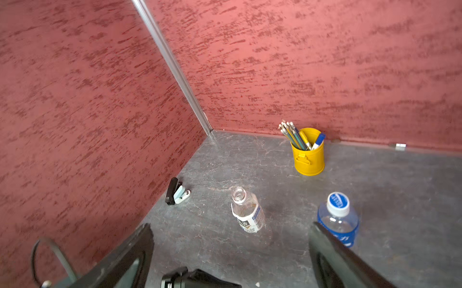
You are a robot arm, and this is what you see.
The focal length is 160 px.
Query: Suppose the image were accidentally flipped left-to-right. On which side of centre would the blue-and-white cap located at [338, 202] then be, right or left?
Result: left
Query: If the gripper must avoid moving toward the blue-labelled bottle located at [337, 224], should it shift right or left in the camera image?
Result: left
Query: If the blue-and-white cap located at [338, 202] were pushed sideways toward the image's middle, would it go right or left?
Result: left
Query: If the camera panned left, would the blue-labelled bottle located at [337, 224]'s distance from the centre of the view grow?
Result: yes
